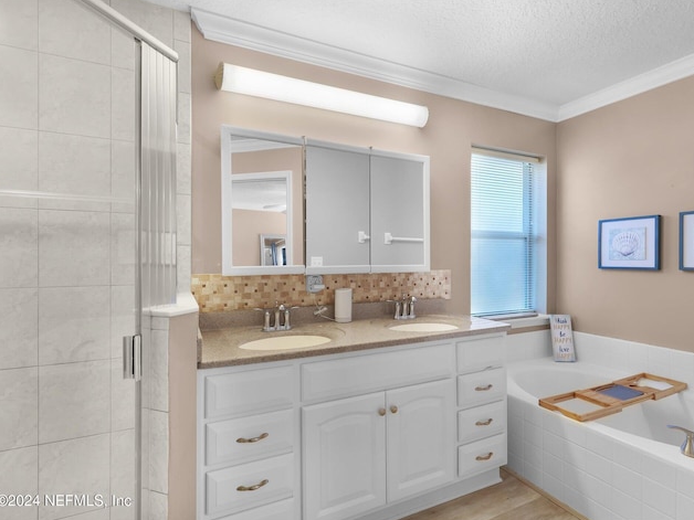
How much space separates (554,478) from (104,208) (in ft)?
7.61

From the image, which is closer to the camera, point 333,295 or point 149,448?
point 149,448

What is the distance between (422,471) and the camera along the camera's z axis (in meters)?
1.75

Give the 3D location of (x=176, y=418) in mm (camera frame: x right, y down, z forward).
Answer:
(-590, 550, 1282)

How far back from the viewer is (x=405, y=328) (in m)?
2.11

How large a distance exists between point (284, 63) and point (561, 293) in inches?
101

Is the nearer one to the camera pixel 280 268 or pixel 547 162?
pixel 280 268

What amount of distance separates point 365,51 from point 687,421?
2.74m

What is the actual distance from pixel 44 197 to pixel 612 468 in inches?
91.0

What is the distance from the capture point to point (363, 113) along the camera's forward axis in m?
2.14

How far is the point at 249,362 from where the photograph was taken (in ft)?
4.50

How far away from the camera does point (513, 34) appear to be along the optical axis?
6.29ft

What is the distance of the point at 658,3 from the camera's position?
1659 mm

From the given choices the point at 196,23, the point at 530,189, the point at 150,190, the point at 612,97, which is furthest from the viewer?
the point at 530,189

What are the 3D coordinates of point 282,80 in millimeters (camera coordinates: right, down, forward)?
(-330, -921, 1893)

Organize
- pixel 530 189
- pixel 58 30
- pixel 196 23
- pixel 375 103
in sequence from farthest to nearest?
pixel 530 189, pixel 375 103, pixel 196 23, pixel 58 30

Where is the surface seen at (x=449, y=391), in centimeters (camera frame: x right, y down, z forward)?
(50, 65, 182)

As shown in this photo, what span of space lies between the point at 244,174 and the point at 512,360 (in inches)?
88.5

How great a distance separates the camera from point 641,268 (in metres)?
2.36

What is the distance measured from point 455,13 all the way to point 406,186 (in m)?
0.89

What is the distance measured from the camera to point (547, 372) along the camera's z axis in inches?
102

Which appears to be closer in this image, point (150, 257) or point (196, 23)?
point (150, 257)

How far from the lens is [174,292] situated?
129 centimetres
